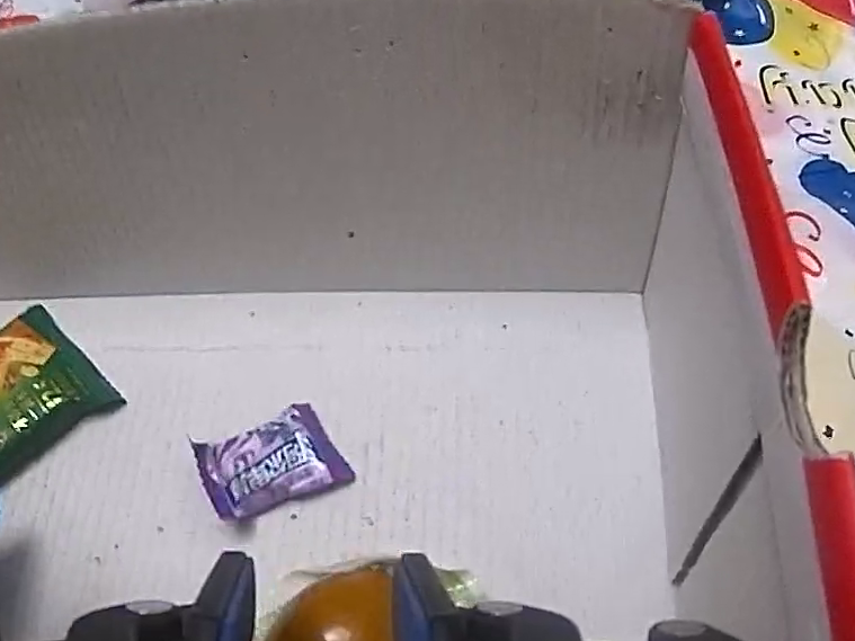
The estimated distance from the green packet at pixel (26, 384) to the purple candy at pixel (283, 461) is 88 millimeters.
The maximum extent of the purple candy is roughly 38 millimeters.
